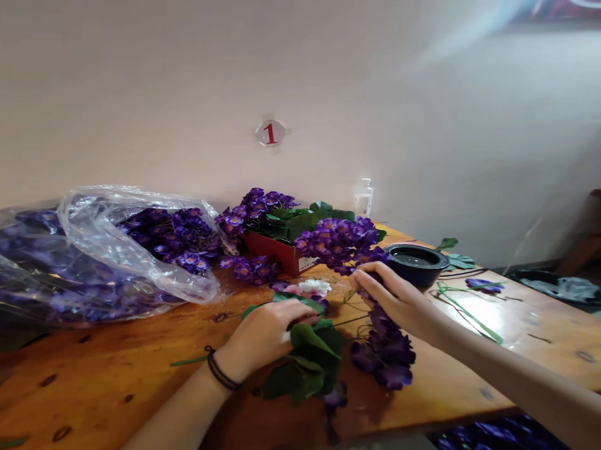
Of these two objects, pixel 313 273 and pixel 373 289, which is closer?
pixel 373 289

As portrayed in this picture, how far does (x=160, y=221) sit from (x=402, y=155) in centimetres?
92.6

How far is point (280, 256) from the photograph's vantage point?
497 millimetres

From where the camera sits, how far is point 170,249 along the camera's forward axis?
517 millimetres

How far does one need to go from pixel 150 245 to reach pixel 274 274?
397 millimetres

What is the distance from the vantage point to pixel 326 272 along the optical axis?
1.685 ft

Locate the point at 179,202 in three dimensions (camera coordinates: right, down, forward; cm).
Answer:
(-38.8, -9.6, 57.1)

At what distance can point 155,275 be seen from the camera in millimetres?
296

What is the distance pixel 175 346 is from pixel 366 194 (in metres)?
0.819

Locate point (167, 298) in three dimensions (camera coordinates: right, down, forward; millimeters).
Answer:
(-279, 208, 367)

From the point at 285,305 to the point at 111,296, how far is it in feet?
1.176

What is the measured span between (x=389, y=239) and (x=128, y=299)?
0.741 m

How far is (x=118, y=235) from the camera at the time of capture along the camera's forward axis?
375mm

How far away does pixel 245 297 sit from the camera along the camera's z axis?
1.357ft

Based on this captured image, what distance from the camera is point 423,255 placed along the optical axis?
0.512 metres

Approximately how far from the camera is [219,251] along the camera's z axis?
0.544 metres

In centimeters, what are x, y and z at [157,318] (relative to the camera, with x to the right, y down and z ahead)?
(-28.1, 24.7, 34.0)

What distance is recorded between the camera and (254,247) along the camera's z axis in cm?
56.7

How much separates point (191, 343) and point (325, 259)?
30.7 centimetres
